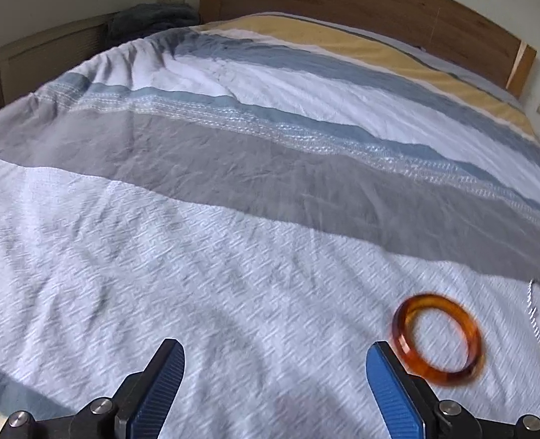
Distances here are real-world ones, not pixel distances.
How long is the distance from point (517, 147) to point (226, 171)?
970 mm

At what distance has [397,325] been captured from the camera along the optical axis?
18.6 centimetres

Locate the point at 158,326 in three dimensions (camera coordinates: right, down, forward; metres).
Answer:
(-0.064, 0.059, 0.161)

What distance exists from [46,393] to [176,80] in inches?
20.80

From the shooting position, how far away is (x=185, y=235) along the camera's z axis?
221 millimetres

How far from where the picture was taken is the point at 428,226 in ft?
0.951

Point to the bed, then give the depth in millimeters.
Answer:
(218, 172), 291 millimeters

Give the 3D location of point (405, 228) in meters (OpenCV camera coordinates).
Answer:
(0.131, 0.006, 0.280)

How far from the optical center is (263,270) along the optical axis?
0.209 metres

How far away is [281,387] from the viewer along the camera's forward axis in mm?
148

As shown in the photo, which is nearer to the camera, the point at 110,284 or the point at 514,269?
the point at 110,284

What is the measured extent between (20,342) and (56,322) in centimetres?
2.8

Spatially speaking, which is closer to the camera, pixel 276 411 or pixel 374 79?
pixel 276 411

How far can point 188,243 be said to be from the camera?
0.704 feet

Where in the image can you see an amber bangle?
(439, 338)

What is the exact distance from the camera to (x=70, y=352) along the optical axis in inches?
5.22

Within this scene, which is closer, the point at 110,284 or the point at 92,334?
the point at 92,334

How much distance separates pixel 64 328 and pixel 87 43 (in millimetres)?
1580

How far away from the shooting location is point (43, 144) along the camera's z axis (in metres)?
0.287
